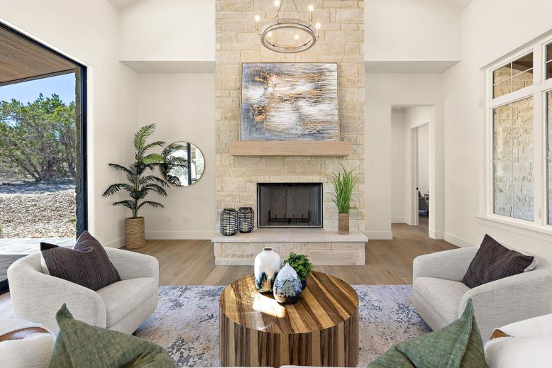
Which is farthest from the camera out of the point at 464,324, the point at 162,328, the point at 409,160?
the point at 409,160

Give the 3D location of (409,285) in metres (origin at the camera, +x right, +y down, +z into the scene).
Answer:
(1.42, 1.08, 3.08)

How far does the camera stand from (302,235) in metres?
3.97

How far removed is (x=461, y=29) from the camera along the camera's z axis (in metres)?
4.56

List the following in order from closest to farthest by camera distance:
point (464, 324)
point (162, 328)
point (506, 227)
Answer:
point (464, 324), point (162, 328), point (506, 227)

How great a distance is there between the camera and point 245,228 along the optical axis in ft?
13.3

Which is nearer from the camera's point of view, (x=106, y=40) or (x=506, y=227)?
(x=506, y=227)

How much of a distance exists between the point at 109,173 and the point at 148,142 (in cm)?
96

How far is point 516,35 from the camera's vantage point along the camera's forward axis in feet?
11.1

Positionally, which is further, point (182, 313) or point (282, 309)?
point (182, 313)

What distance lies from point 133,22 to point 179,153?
88.4 inches

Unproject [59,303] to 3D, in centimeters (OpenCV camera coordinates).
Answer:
(-126, 70, 181)

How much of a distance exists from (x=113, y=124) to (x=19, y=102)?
1529 mm

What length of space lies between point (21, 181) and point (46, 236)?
73 centimetres

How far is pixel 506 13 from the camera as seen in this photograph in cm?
352

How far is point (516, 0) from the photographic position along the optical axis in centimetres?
333

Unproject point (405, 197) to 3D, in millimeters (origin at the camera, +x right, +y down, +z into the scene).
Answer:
(2961, 304, 6555)

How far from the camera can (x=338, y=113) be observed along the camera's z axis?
4061 millimetres

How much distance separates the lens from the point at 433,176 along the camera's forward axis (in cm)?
523

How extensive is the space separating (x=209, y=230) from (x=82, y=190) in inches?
79.7

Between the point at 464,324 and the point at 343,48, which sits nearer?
the point at 464,324

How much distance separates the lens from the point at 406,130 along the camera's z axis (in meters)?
6.57

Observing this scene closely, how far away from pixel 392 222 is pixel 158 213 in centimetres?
486
